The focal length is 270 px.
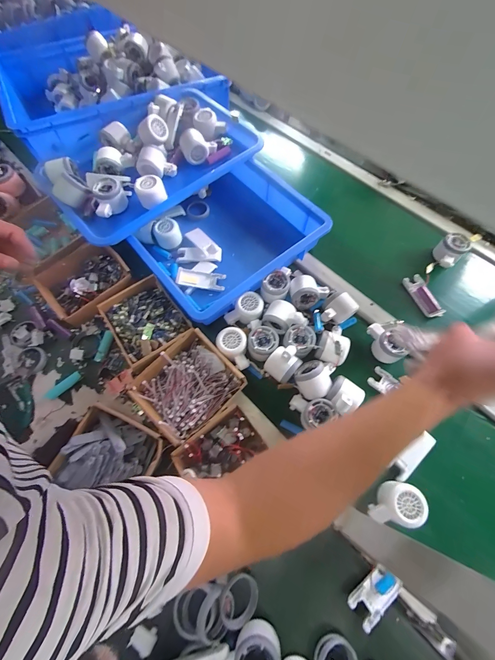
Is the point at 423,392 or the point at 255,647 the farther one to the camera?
the point at 255,647

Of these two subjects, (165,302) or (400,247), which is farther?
(400,247)

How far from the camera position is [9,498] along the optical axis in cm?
15.6

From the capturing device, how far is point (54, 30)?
0.89 metres

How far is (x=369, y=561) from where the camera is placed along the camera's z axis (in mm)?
418

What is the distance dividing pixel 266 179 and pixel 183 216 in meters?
0.23

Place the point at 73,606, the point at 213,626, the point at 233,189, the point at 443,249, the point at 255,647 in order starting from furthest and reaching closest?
the point at 233,189 > the point at 443,249 > the point at 213,626 > the point at 255,647 > the point at 73,606

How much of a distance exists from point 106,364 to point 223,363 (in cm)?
23.0

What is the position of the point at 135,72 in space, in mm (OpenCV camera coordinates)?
(-323, -743, 782)

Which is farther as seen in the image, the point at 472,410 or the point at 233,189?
the point at 233,189

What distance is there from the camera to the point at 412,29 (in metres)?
0.06

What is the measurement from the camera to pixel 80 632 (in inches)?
6.55

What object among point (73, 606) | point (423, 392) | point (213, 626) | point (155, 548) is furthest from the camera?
point (213, 626)

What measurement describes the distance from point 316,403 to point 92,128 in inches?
34.97

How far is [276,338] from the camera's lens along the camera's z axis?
21.12 inches

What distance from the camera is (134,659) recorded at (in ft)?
1.25

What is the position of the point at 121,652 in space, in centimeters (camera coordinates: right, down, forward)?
(-17.4, 44.2, 38.7)

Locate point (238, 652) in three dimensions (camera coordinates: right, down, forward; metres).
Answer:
(-0.011, 0.396, 0.346)

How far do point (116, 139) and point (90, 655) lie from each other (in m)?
0.96

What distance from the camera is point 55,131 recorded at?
0.71m

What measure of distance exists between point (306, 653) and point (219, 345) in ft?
1.51

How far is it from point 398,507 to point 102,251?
2.488ft

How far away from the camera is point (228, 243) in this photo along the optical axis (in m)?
0.69
